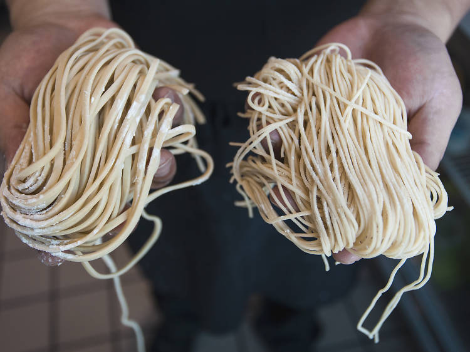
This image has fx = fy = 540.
direct distance the point at x=32, y=74–the thin noodle bundle at pixel x=337, y=164: 21.8 centimetres
the thin noodle bundle at pixel x=337, y=164 observed depth: 32.5 centimetres
the point at x=32, y=74 camera distance: 37.2 centimetres
the point at x=3, y=104 → the point at x=235, y=40 length: 19.4 centimetres
larger camera distance the point at x=235, y=40 or the point at x=113, y=227: The point at x=235, y=40
